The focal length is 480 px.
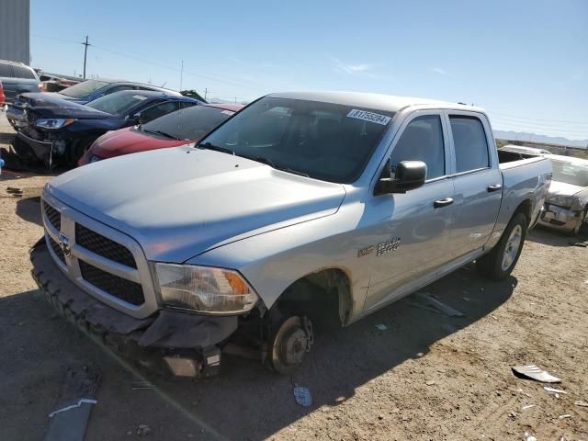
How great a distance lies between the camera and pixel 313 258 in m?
2.78

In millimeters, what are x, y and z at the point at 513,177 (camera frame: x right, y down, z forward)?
(2373, -463, 5191)

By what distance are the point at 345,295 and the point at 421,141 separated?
150cm

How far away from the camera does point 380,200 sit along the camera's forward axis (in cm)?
330

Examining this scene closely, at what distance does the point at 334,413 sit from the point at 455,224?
1.99 metres

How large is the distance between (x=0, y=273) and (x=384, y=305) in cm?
324

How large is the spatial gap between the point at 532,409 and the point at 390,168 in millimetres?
1948

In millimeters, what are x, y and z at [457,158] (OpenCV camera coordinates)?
(1467, -558, 4312)

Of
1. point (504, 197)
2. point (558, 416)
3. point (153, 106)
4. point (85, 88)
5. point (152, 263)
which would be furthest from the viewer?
point (85, 88)

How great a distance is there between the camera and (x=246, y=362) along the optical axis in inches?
130

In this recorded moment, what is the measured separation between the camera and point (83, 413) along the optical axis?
103 inches

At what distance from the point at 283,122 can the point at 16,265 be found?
2696 mm

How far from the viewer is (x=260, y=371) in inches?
127

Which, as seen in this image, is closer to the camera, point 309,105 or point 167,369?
point 167,369

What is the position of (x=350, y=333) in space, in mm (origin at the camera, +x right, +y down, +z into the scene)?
(470, 937, 3990)

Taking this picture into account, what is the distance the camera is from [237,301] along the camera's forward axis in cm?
249

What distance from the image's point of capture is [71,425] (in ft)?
8.26

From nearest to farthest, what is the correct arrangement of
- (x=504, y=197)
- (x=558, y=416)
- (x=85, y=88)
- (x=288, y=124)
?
1. (x=558, y=416)
2. (x=288, y=124)
3. (x=504, y=197)
4. (x=85, y=88)

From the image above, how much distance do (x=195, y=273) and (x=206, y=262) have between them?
0.08 metres

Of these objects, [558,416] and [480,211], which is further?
[480,211]

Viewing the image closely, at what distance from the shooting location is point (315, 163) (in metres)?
3.49

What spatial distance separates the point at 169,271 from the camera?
241cm

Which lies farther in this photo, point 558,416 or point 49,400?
point 558,416
